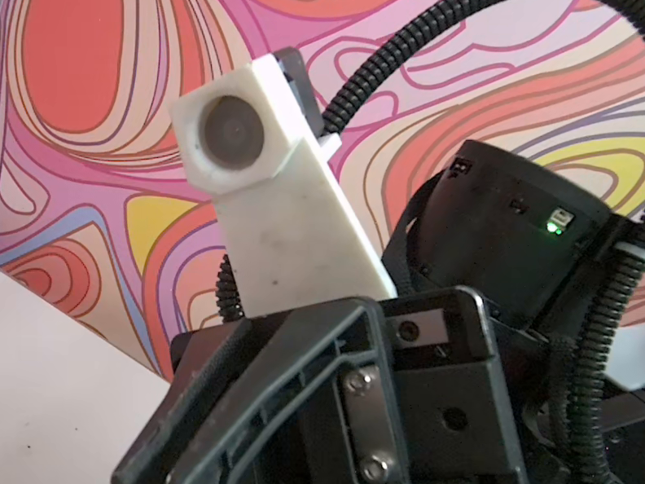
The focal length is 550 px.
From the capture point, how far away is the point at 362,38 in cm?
62.3

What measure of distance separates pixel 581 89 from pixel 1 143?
0.666 meters

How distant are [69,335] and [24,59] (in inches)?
14.10

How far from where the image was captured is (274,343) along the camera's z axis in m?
0.150

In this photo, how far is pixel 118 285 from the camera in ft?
2.243

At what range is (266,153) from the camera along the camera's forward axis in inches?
6.79

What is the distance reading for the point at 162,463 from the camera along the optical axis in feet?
0.395

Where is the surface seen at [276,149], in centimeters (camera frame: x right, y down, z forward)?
(-1.5, -2.6, 17.1)

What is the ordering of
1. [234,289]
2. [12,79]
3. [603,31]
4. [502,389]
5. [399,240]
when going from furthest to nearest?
1. [12,79]
2. [603,31]
3. [399,240]
4. [234,289]
5. [502,389]

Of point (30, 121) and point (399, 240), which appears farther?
point (30, 121)

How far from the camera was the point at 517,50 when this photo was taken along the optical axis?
2.015ft

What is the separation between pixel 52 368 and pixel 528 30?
0.554m

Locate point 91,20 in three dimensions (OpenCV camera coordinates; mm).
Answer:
(-286, -262, 646)

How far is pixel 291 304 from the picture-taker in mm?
183

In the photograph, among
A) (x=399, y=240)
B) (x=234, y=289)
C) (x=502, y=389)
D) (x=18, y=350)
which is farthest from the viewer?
(x=18, y=350)

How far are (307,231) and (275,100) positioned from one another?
3.9 centimetres

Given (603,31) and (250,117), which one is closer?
(250,117)

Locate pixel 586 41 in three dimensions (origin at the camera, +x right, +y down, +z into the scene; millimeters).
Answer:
(223, -170, 609)

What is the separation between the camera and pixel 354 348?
0.153 m

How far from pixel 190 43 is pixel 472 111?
1.010 ft

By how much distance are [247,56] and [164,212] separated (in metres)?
0.196

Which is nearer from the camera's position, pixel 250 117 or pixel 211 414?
pixel 211 414

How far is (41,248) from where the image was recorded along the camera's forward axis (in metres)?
0.690
